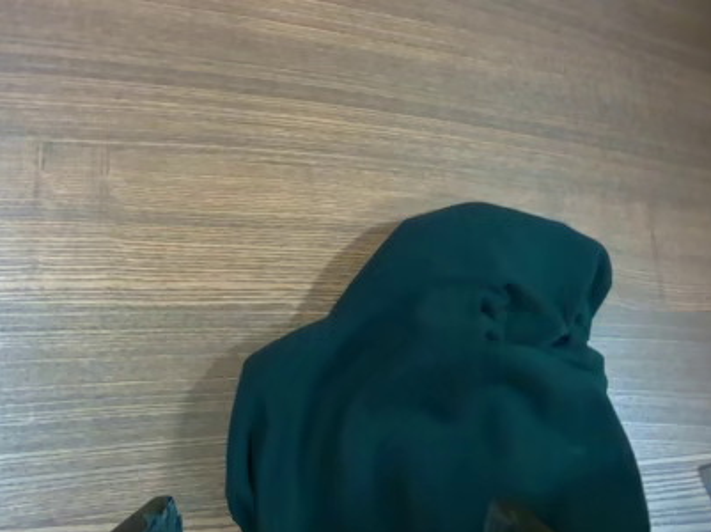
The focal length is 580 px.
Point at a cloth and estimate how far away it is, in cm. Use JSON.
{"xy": [426, 408], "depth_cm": 34.0}
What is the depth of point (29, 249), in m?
0.327
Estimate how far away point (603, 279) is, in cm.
42.4
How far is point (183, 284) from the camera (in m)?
0.351
